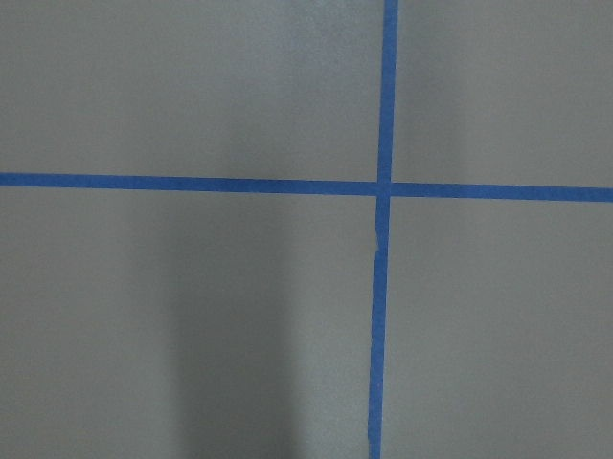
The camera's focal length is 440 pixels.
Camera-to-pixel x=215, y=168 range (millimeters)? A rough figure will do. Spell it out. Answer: three hundred twenty-two millimetres
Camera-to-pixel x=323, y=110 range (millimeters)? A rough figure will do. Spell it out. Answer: three hundred eighteen millimetres
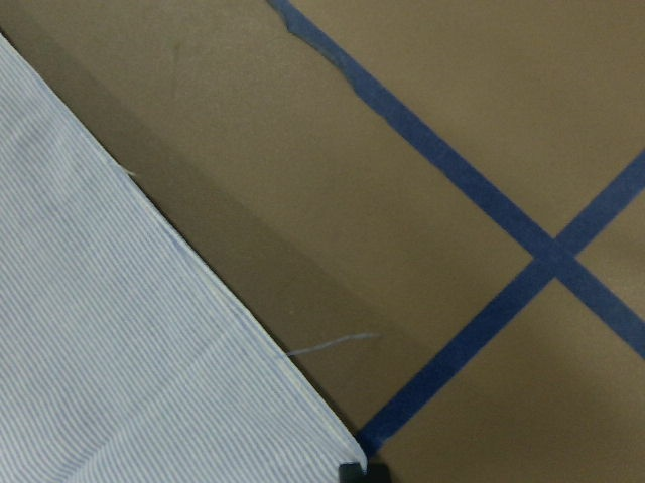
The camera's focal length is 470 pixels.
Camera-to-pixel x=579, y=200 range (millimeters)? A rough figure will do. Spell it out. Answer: one hundred seventy-seven millimetres
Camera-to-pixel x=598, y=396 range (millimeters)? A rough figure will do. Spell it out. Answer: one hundred seventy millimetres
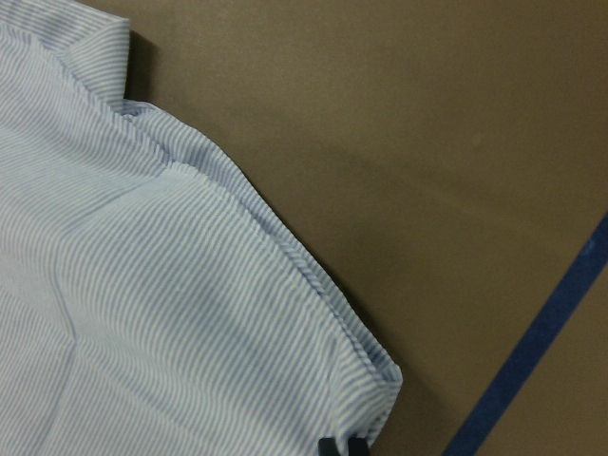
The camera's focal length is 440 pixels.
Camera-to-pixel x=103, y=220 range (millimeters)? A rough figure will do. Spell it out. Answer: one hundred eighty-three millimetres
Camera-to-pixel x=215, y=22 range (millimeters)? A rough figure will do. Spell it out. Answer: two hundred fourteen millimetres
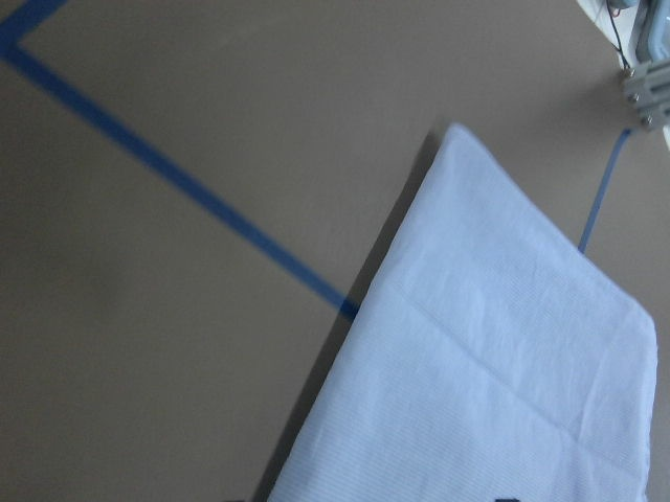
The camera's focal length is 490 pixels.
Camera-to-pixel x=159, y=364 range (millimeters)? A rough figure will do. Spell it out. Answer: two hundred thirty-two millimetres
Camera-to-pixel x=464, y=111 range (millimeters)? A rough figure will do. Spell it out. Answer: three hundred sixty-seven millimetres
